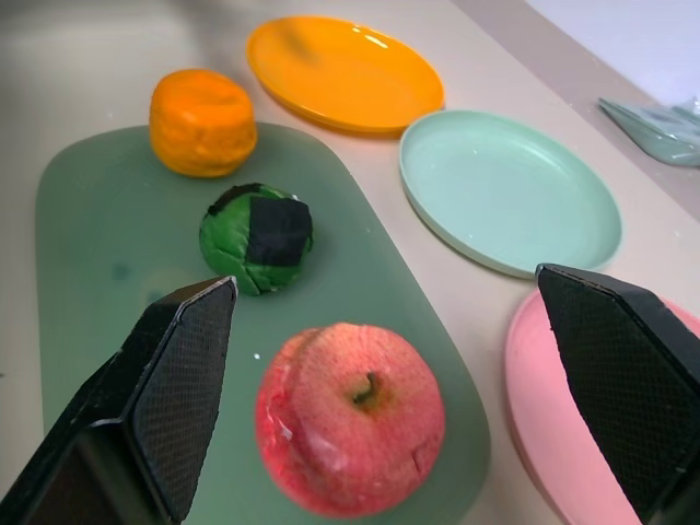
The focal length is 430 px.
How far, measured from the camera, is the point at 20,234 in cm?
24.7

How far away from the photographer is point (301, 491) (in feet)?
0.509

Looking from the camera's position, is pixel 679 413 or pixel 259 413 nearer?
pixel 679 413

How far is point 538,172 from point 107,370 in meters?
0.415

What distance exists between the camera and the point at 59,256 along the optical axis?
9.60 inches

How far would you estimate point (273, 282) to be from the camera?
0.778 ft

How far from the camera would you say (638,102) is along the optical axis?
57.9 cm

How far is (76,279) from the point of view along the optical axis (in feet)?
0.779

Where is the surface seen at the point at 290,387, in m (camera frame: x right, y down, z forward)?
(-0.021, 0.049, 0.167)

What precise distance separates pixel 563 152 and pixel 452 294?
0.692 ft

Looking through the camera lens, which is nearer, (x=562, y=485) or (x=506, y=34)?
(x=562, y=485)

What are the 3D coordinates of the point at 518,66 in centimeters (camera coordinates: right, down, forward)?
(23.2, -26.0, 57.2)

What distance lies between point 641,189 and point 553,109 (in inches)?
5.48

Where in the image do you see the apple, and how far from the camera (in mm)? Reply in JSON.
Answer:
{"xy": [350, 418], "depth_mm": 160}

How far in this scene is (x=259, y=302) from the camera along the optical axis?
0.838 feet

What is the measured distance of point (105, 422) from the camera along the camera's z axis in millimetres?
55

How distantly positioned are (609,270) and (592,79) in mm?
392
